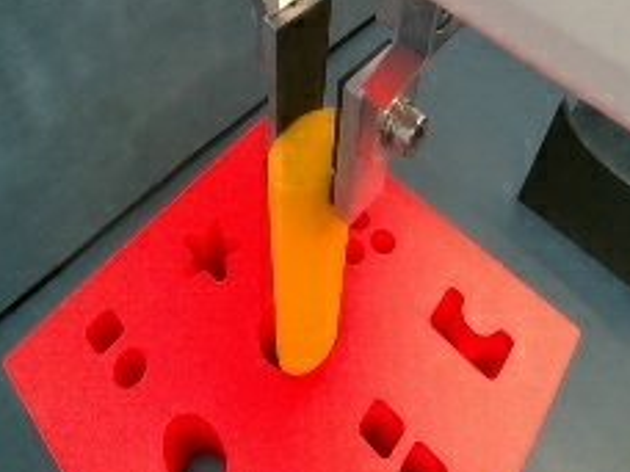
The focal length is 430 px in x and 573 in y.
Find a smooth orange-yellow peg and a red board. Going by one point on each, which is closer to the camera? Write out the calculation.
Smooth orange-yellow peg: at (310, 238), depth ≈ 15.7 cm
Red board: at (388, 470), depth ≈ 20.8 cm
Compare the depths: 15.7 < 20.8
Closer to the camera: smooth orange-yellow peg
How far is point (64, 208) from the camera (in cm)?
32.0
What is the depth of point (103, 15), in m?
0.33
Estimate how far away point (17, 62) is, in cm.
30.1
